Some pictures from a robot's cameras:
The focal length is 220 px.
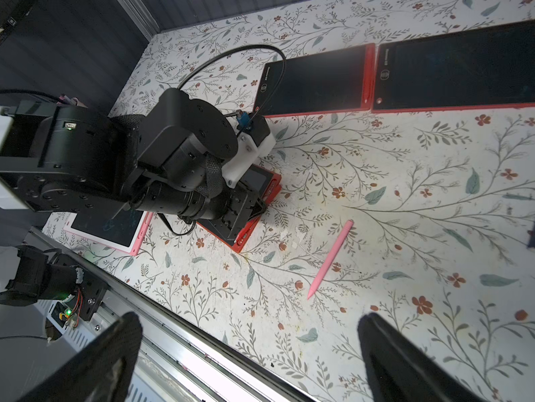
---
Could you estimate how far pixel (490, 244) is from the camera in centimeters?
27.3 cm
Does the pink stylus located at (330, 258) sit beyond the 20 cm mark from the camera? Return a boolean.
true
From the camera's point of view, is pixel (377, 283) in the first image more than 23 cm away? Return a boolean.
true
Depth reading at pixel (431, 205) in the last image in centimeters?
30.8 cm
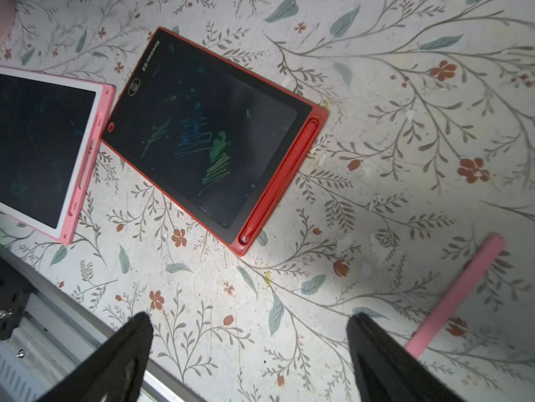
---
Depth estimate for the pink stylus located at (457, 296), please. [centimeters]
17.0 cm
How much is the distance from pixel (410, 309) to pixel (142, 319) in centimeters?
18.2 cm
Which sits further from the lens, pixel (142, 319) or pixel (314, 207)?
pixel (314, 207)
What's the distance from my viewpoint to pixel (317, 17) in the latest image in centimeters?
21.1 cm
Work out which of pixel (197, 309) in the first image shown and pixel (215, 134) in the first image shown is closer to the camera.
pixel (215, 134) in the first image shown
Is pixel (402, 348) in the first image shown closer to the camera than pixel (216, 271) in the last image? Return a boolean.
true
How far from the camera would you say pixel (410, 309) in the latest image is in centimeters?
17.6 cm
